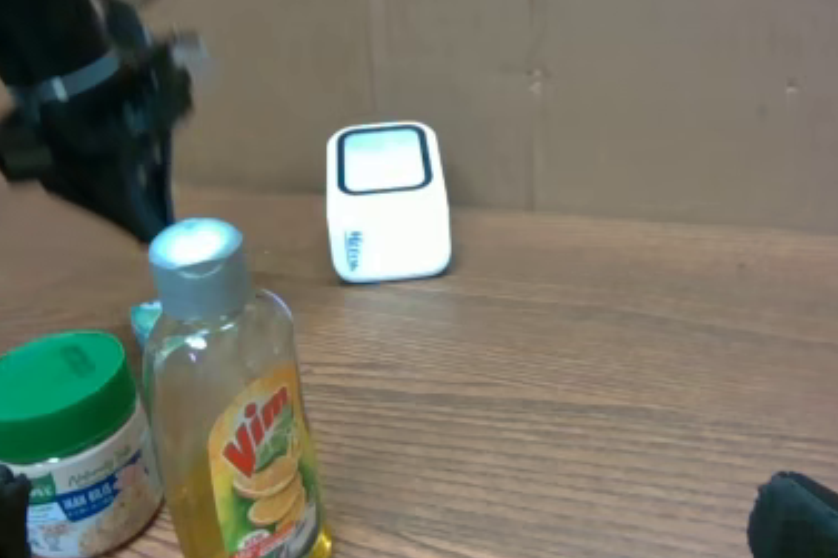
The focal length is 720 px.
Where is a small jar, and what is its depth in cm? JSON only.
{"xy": [52, 403], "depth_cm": 29.5}
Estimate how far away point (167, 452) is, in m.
0.258
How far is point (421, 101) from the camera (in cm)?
64.8
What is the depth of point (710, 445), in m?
0.362
